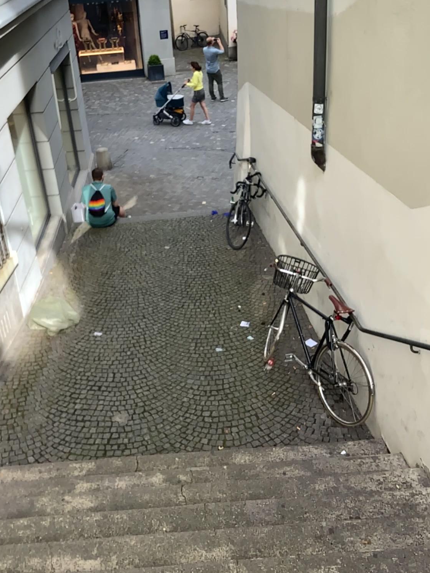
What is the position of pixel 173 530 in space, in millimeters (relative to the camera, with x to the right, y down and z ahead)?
(-225, 1317, 3373)

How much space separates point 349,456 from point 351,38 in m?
2.93

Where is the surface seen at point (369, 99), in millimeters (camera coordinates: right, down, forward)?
(1034, -1255, 4125)

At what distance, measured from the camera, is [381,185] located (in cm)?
414

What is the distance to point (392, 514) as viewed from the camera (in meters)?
3.41

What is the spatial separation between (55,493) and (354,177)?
3.07 m

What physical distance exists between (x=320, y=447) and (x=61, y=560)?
6.92 ft

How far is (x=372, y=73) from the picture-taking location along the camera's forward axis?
4.01 metres

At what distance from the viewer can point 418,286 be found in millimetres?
3793

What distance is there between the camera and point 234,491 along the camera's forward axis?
3.88 meters

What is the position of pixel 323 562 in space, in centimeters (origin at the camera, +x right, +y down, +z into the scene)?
(50, 128, 293)

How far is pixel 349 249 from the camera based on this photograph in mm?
4901

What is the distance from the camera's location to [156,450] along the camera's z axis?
4.94 meters

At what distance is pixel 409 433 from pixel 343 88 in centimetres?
253

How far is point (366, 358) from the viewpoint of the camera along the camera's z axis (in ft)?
15.8

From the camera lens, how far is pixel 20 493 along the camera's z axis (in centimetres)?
413
